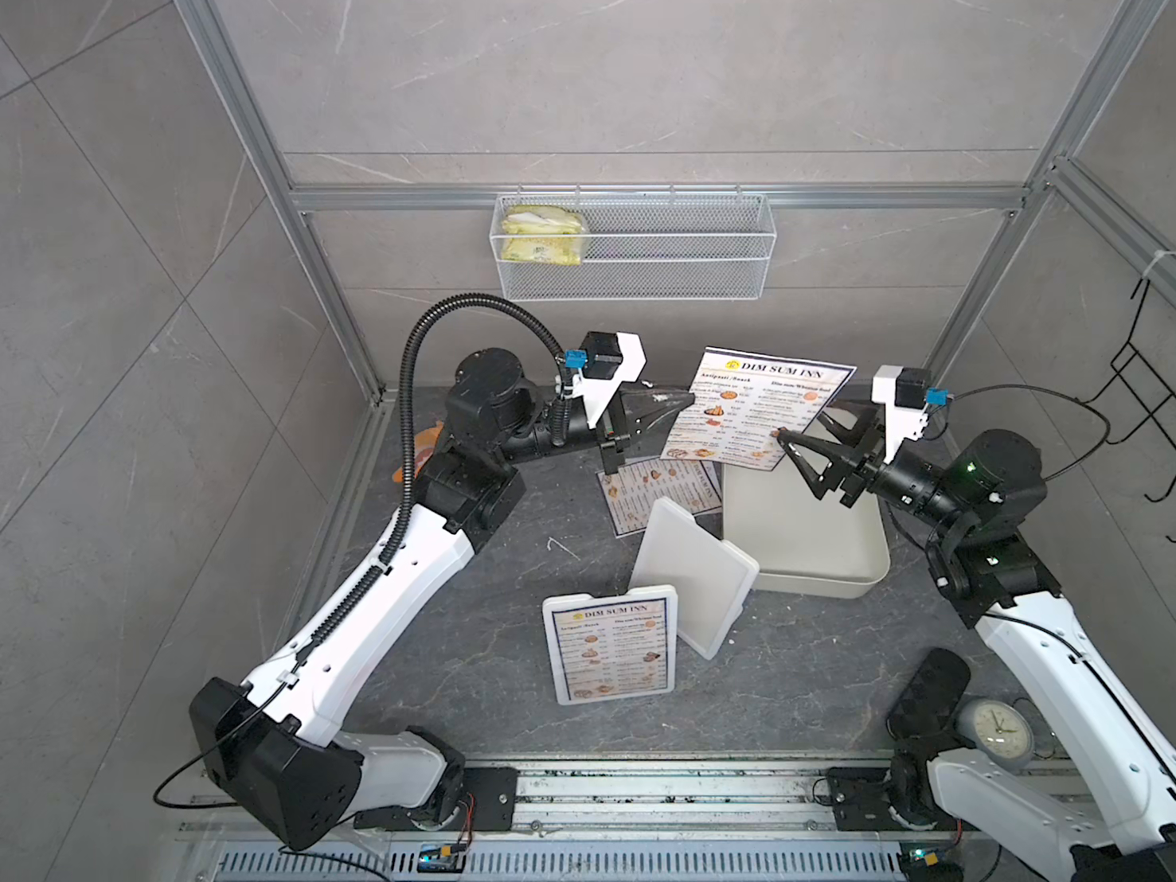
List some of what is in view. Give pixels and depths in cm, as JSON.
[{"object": "dim sum inn menu sheet", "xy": [617, 649], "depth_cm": 76.7}, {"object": "rear menu holder with menu", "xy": [713, 577], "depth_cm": 75.2}, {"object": "front white menu holder", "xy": [623, 645], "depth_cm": 76.3}, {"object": "small analog clock", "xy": [996, 729], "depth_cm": 76.8}, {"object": "white wire mesh basket", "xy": [716, 251], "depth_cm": 90.6}, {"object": "black remote-like pad", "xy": [931, 700], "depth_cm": 80.5}]
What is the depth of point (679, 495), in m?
1.055
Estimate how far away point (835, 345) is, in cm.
119.3
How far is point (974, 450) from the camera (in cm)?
51.1
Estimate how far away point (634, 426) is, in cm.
54.7
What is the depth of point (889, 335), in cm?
117.7
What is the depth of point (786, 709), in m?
0.827
